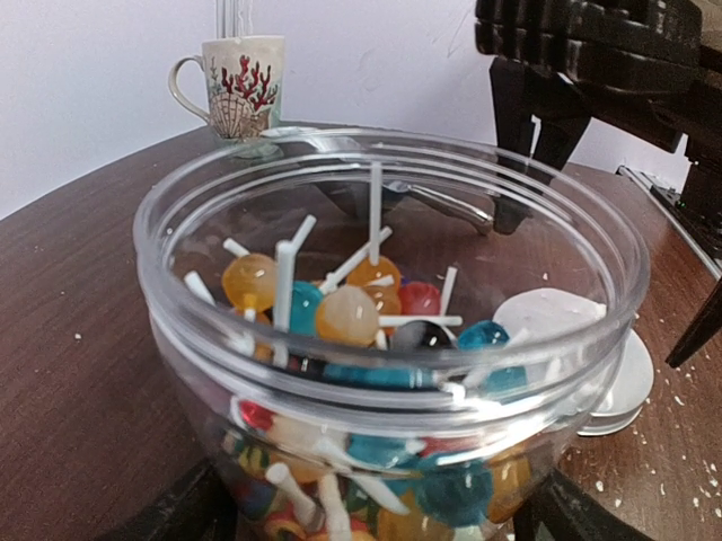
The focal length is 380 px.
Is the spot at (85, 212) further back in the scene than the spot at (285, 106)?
No.
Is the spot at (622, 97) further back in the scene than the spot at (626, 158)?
No.
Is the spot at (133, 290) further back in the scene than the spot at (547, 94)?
Yes.
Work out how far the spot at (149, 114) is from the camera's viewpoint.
Approx. 479 mm.
